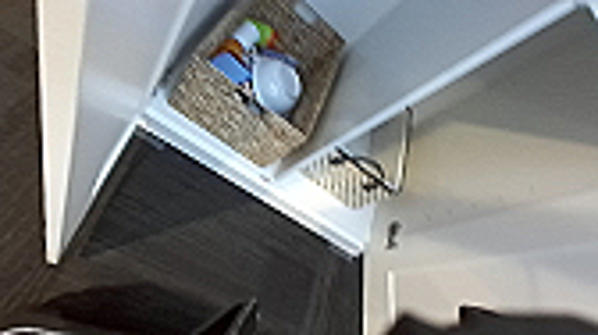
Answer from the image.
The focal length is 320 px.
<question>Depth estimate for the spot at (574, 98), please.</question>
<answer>28.1 in.</answer>
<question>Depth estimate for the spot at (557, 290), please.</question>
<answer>23.2 in.</answer>
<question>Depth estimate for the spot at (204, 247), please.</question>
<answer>32.3 in.</answer>
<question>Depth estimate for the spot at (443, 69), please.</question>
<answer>20.4 in.</answer>
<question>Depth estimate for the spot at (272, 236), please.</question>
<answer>37.4 in.</answer>
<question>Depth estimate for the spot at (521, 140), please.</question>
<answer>30.4 in.</answer>
